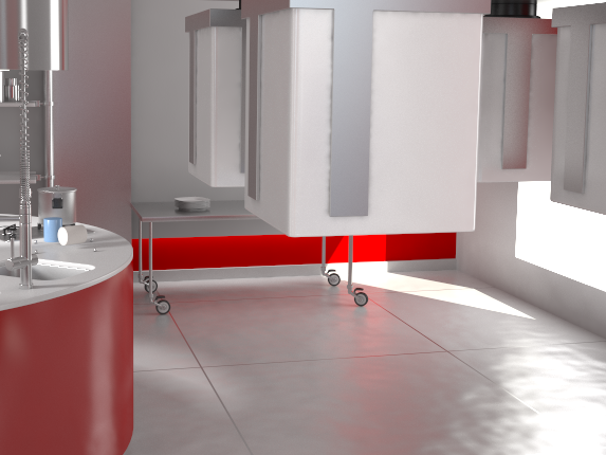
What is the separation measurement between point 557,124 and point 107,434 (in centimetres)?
333

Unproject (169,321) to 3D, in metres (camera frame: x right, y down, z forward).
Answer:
(-0.89, 0.62, 6.25)

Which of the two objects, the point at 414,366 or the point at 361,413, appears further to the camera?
the point at 414,366

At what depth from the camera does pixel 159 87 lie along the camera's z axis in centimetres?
686

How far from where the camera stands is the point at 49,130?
6364mm

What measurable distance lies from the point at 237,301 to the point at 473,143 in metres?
6.41

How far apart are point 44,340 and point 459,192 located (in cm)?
296

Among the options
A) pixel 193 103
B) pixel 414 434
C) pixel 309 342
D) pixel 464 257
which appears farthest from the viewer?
pixel 464 257

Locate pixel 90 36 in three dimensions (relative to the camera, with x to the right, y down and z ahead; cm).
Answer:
(-152, -137, 660)

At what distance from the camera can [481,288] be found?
7.42 meters

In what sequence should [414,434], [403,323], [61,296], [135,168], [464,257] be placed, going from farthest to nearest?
[464,257] → [135,168] → [403,323] → [414,434] → [61,296]

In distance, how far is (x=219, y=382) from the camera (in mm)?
5065

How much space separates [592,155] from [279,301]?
6.35m

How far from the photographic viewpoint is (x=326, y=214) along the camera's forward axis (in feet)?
1.51

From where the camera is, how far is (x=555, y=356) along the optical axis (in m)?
5.70

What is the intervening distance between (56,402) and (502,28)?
294 cm

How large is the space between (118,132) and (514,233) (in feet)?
9.97

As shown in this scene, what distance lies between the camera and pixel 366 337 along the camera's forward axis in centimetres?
600

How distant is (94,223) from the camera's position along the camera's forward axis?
22.4 ft

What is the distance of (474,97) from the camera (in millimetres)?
473

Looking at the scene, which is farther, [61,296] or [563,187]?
[61,296]

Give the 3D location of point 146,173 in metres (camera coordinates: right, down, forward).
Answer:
(-1.17, -0.41, 6.95)

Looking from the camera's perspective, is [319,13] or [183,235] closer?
[319,13]
